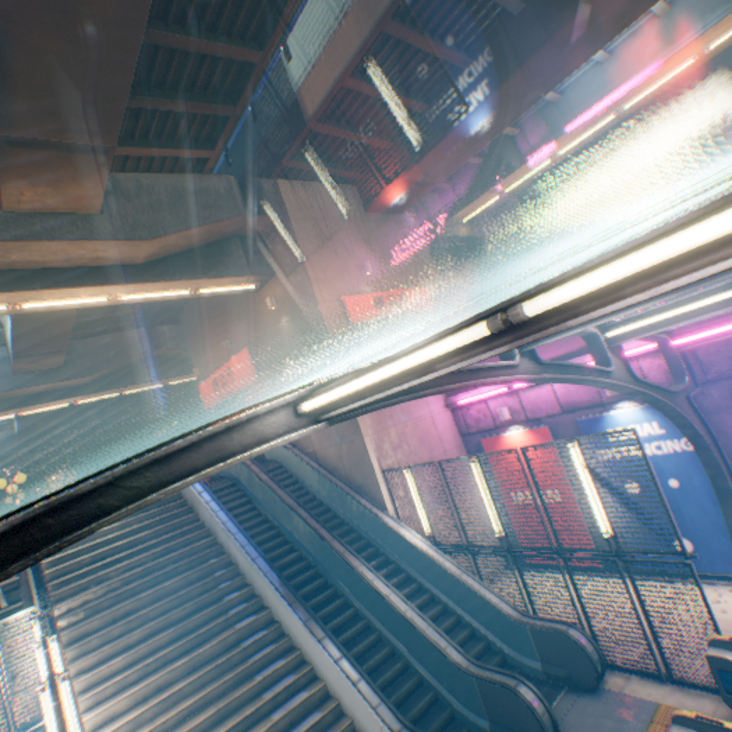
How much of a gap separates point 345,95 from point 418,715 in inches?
620

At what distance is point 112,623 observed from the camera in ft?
32.6

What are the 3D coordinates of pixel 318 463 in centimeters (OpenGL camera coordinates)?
(-171, -346, -1581)

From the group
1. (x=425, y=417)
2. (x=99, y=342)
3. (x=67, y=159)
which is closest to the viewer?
(x=67, y=159)

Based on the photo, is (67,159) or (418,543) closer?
(67,159)

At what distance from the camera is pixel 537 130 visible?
1712 cm

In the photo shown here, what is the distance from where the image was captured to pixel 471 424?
16.0 meters

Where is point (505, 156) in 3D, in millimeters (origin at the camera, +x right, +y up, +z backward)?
(5593, 8453, -18230)

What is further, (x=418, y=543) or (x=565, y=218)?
(x=565, y=218)

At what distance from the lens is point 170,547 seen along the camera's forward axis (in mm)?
12213

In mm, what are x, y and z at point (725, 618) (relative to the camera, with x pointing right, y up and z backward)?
(7771, -5465, -10094)

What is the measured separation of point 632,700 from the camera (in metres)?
8.66

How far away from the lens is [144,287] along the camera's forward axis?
13240mm

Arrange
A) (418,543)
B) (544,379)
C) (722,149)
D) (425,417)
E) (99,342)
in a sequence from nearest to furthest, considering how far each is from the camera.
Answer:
1. (544,379)
2. (418,543)
3. (425,417)
4. (99,342)
5. (722,149)

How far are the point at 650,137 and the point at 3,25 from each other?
3371 centimetres

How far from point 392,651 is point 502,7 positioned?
15.9 m

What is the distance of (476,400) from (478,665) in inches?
328

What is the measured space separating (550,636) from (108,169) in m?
14.2

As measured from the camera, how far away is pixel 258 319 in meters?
17.5

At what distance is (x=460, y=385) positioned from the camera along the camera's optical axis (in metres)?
5.53

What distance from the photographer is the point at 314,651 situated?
938 centimetres

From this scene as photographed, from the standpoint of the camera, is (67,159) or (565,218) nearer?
(67,159)

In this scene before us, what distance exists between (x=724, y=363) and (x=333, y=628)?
433 inches
